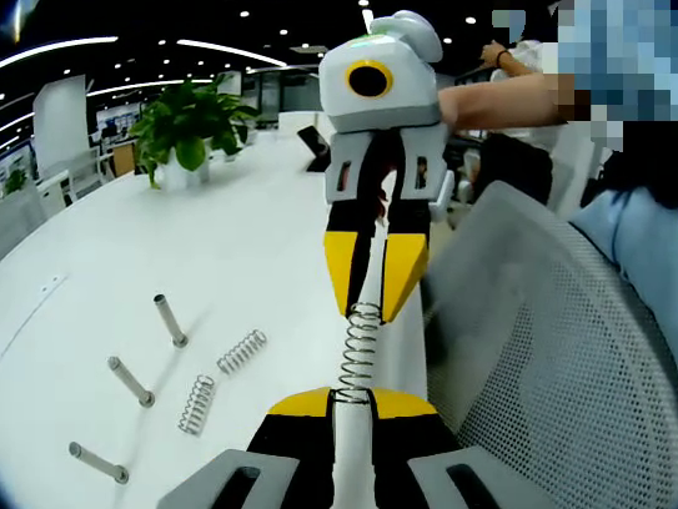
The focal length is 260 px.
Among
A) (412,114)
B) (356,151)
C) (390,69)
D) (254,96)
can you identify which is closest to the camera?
(390,69)

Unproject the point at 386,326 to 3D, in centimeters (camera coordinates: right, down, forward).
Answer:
(4.9, 7.3, 26.1)

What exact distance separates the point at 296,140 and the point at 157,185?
87.7cm

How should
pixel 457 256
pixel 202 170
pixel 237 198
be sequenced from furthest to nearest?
pixel 202 170, pixel 237 198, pixel 457 256

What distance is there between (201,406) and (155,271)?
23.4 centimetres

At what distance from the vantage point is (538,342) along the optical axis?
15.5 cm

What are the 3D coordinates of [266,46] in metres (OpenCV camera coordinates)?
(-1.705, -4.827, 4.550)

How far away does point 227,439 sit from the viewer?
0.491 feet

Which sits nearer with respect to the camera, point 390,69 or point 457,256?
point 390,69

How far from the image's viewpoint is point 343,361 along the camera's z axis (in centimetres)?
22.4

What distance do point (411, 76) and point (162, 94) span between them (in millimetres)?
692

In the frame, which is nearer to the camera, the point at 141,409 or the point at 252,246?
the point at 141,409

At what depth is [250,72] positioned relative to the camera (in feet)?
15.873

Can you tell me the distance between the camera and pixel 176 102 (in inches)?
18.57

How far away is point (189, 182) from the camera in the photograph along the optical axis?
61.9 centimetres

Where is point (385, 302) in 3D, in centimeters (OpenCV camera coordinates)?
(2.4, 2.5, 13.4)

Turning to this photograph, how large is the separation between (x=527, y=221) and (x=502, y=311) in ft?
0.307

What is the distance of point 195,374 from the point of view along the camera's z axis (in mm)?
195

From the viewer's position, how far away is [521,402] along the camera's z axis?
0.143 meters

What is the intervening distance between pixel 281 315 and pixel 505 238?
0.247 meters

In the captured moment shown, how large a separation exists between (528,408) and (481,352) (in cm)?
7.2

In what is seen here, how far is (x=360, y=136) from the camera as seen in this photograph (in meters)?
0.177

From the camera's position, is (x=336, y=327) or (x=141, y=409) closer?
(x=141, y=409)
